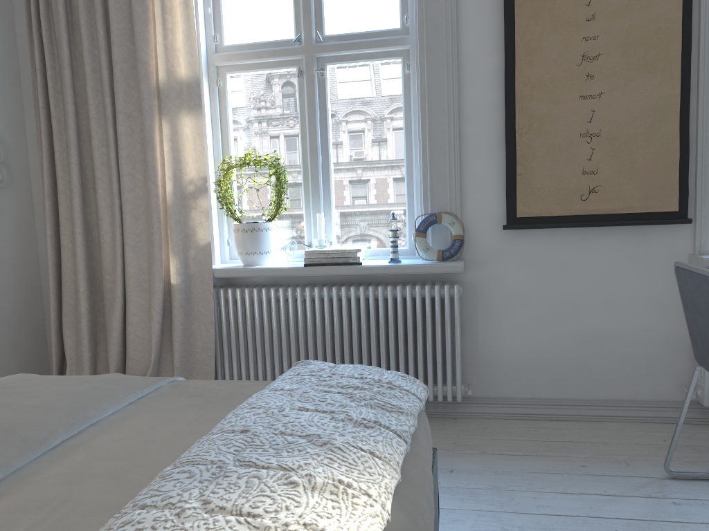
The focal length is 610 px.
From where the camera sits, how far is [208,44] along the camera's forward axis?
3.06 meters

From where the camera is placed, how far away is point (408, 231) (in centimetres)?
301

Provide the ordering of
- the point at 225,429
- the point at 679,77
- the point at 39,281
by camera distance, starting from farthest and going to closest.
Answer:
1. the point at 39,281
2. the point at 679,77
3. the point at 225,429

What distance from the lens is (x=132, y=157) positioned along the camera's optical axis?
2.87 metres

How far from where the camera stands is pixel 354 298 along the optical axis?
9.36 ft

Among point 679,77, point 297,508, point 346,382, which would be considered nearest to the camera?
point 297,508

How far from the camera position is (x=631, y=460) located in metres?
2.37

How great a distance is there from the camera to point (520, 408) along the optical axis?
2882 millimetres

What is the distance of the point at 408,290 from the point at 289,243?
0.72 metres

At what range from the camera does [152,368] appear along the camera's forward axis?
2.88 metres

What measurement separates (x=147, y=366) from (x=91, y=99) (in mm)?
1282

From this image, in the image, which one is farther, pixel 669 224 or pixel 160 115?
pixel 160 115

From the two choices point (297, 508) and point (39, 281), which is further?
point (39, 281)

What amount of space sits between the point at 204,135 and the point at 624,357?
2.26 m

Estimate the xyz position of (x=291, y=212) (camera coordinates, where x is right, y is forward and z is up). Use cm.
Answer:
(-32, 314, 33)

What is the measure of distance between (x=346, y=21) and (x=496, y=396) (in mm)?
1946

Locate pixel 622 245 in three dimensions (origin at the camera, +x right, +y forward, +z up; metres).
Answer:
(1.19, 2.74, 0.14)

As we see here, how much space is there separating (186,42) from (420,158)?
1.18 metres

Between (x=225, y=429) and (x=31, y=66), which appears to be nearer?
(x=225, y=429)

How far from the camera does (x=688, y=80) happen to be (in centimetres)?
257

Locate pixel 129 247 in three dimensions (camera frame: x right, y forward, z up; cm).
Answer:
(-106, 290, 14)

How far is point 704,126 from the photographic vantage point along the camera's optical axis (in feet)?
8.52

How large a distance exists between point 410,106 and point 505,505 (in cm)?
183
